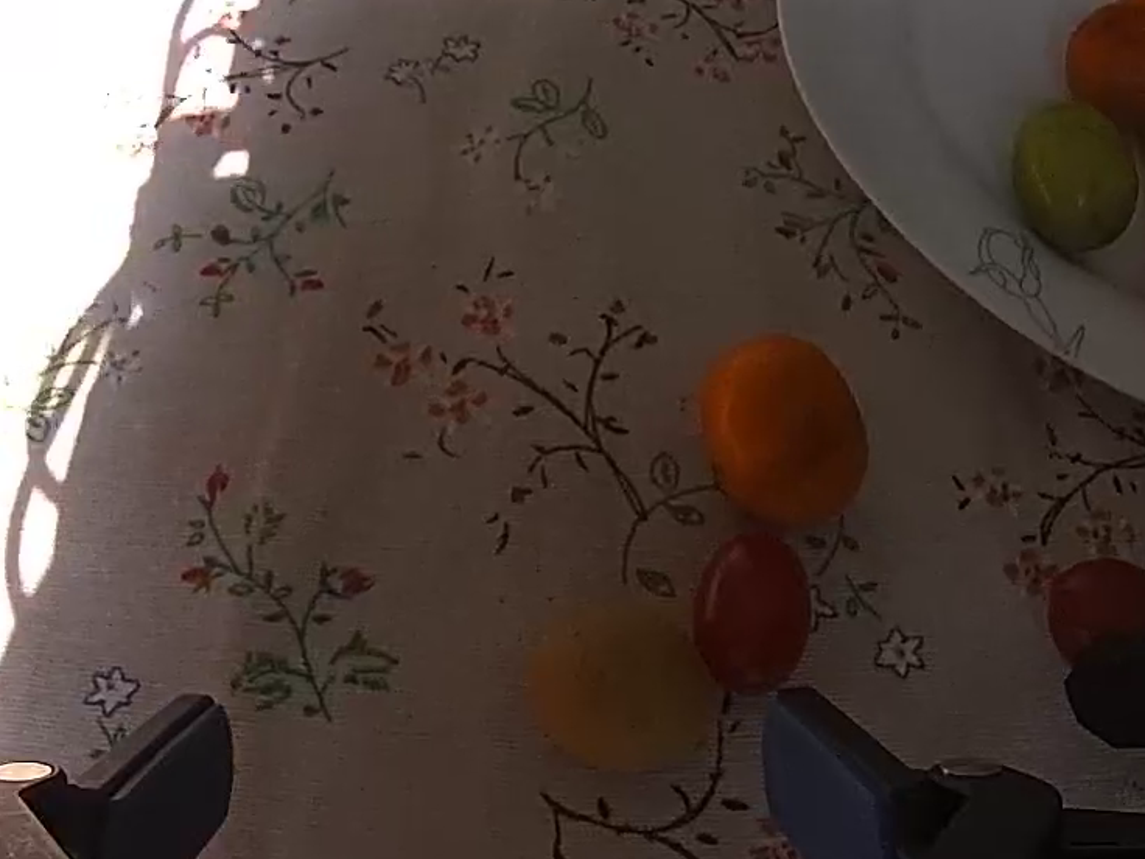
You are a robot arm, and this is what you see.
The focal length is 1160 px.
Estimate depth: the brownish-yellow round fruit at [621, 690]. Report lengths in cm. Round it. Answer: 17 centimeters
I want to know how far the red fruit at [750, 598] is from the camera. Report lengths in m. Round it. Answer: 0.19 meters
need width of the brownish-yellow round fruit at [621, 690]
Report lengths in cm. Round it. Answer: 3 centimeters
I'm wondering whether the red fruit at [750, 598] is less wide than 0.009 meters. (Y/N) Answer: N
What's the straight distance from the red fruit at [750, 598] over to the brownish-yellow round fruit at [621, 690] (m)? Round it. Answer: 0.03 meters
